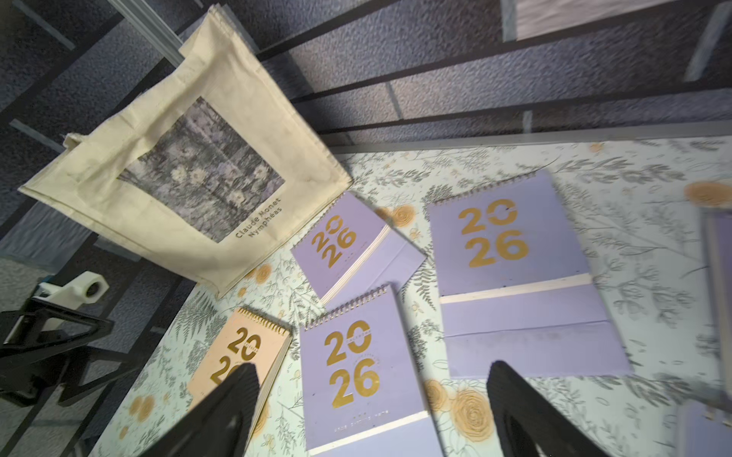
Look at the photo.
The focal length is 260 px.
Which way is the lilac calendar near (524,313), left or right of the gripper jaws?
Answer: right
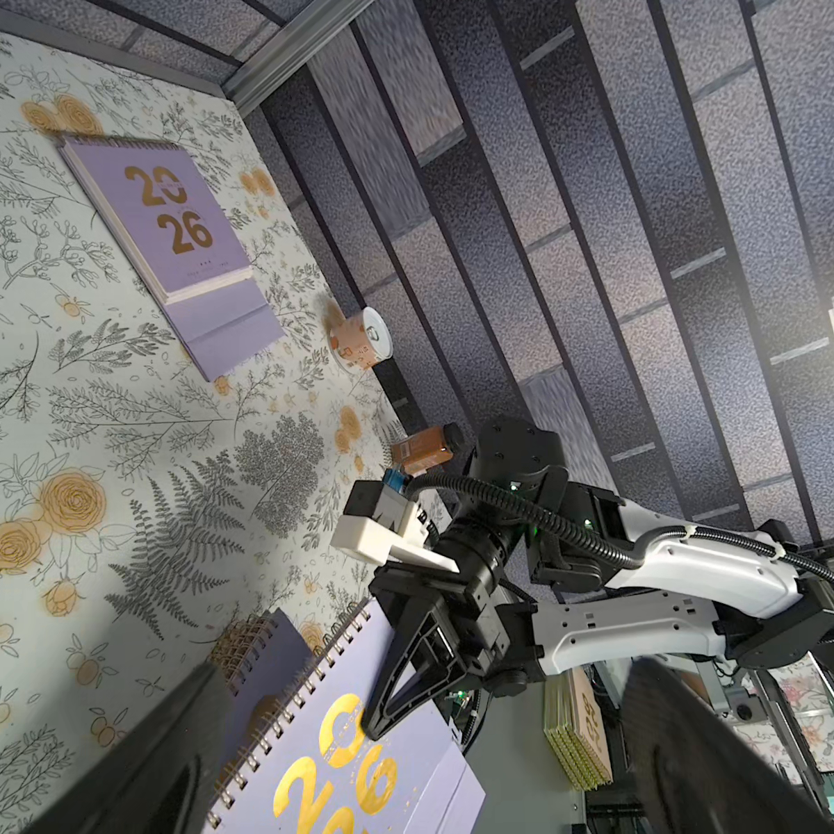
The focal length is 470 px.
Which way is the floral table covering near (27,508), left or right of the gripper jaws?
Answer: left
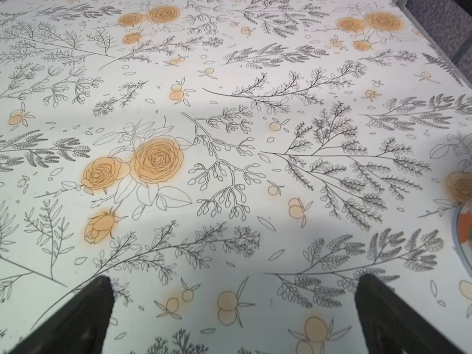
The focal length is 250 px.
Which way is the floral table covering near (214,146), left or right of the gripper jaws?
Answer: left
